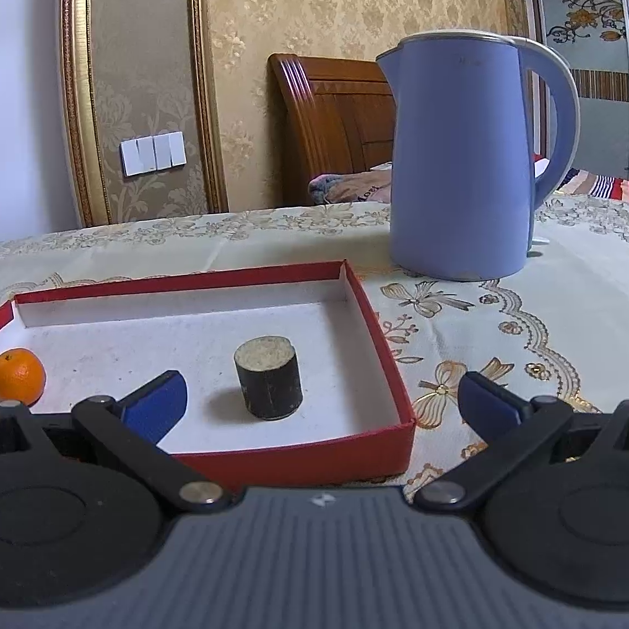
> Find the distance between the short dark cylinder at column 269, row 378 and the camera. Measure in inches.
8.0 inches
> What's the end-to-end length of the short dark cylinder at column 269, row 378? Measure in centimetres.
4.6 centimetres
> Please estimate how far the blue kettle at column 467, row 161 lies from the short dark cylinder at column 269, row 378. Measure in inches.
10.1 inches
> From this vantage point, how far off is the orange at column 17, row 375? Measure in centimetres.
21.0 centimetres
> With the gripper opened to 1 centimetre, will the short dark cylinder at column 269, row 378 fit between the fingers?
No
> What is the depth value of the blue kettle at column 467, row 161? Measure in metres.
0.341 metres
